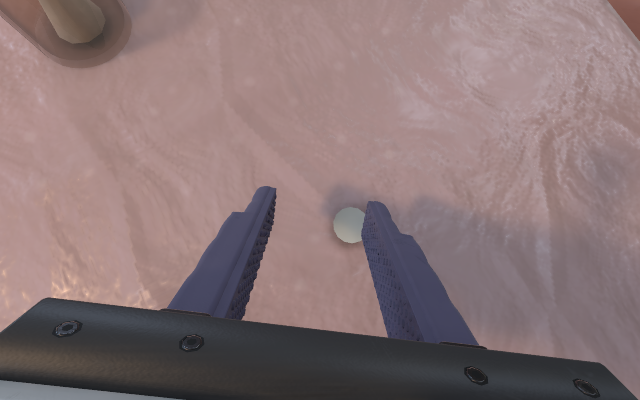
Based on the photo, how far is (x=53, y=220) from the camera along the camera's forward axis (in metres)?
0.250

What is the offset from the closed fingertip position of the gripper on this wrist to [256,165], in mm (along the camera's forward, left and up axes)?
(62, 50, 35)

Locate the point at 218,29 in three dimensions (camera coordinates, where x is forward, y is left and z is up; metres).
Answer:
(0.293, 0.088, 0.147)

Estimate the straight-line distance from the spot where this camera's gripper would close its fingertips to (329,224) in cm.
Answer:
5.8

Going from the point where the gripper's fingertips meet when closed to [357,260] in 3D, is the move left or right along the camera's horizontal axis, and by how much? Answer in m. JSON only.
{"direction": "right", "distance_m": 0.029}

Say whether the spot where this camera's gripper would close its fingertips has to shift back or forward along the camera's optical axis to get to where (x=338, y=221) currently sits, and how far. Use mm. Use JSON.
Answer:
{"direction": "forward", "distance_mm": 53}

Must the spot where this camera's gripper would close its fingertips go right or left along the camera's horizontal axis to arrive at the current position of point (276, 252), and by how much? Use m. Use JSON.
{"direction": "left", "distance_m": 0.033}

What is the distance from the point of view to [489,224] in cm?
27.3

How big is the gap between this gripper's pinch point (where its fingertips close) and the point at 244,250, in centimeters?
8.6

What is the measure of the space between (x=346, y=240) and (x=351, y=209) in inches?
0.96

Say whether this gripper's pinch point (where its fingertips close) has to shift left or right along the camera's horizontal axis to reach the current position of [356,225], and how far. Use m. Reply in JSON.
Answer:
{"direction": "right", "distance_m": 0.028}

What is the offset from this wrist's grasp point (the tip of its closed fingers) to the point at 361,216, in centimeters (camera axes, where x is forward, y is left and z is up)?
(5.5, -3.2, -0.5)

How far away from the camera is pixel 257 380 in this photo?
0.202 ft

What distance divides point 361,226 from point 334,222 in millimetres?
21

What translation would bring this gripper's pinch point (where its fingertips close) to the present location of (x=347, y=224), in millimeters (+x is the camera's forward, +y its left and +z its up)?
(53, -21, -11)

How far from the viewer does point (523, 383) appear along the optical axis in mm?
70

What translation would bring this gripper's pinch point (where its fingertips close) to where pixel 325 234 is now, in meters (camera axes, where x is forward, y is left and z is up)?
(0.054, -0.004, -0.019)

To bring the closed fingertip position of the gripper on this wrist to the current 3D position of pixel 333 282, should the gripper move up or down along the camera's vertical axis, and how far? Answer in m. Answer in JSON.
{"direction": "down", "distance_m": 0.054}

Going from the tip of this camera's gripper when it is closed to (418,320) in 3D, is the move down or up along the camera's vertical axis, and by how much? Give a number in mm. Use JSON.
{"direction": "down", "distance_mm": 29}

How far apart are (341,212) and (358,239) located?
2.4cm
